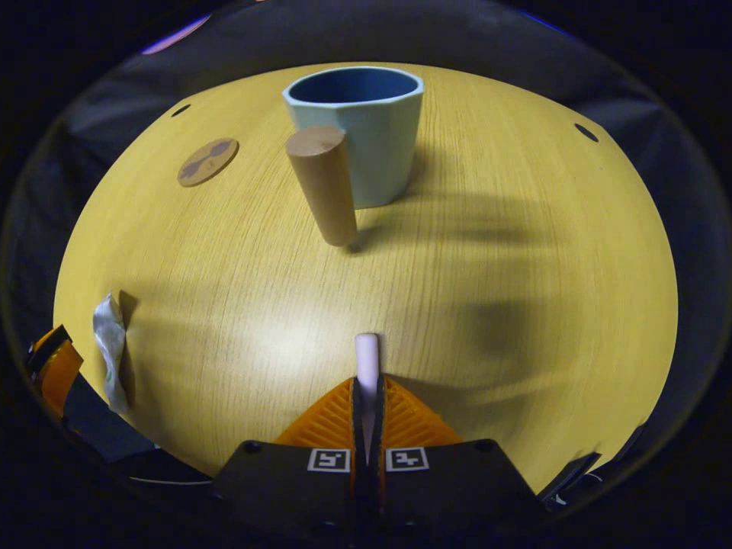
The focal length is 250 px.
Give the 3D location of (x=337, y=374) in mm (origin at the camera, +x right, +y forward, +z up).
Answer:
(-18, 142, -71)

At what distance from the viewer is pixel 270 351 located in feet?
0.48

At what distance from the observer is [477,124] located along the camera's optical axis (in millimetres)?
205

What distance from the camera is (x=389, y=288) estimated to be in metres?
0.16

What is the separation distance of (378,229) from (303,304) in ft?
0.26

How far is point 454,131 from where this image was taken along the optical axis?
7.89 inches

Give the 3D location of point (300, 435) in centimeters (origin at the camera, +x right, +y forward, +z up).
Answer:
(-2.8, 7.8, -7.5)

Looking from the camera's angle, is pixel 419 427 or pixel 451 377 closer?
pixel 419 427

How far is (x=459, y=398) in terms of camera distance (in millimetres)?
131

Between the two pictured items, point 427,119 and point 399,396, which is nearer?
point 399,396

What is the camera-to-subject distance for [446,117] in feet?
0.69

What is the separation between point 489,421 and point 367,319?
0.12m

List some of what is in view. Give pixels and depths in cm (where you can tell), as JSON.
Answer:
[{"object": "toothpaste", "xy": [108, 347]}, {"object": "coaster", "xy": [208, 161], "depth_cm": 20.2}, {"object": "plain wooden peg handle", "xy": [322, 183], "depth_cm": 9.1}, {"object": "toothbrush", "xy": [366, 354], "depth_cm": 13.6}, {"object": "cup", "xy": [359, 130], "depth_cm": 10.0}, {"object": "desktop", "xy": [490, 229], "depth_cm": 16.5}]

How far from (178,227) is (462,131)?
1.006 ft

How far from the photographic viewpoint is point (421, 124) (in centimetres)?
20.5

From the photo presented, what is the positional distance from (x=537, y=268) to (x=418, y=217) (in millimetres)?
103

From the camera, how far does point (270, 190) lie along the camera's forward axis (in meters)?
0.19
